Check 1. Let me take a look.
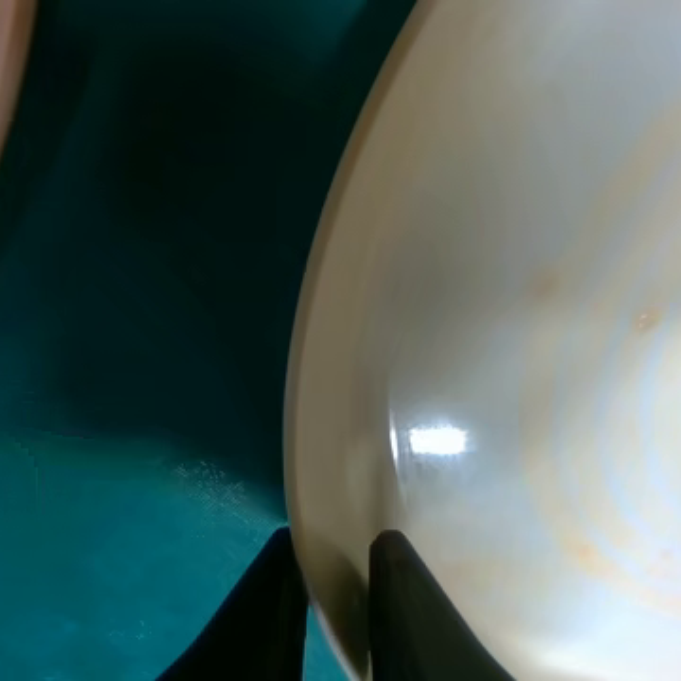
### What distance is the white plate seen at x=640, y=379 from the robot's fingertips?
5.6cm

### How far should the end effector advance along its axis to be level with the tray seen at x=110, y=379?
0.9cm

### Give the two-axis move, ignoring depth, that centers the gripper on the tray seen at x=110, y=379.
left by 3.3cm, up by 2.7cm

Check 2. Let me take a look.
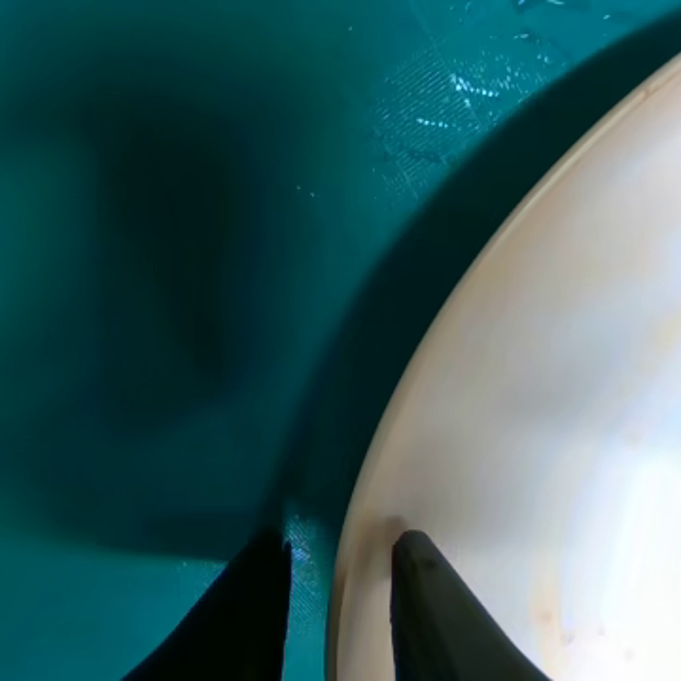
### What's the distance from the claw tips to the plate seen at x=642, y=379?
5.6cm

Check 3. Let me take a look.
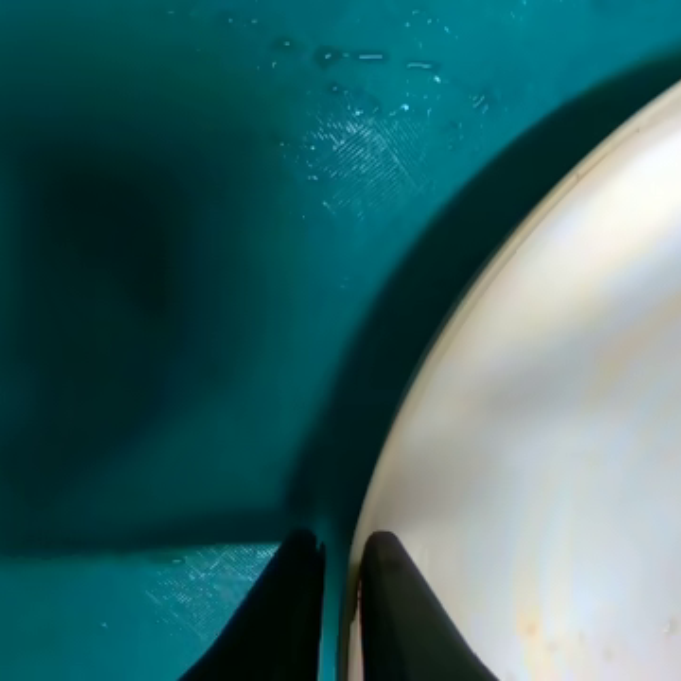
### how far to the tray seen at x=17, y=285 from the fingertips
6.1cm

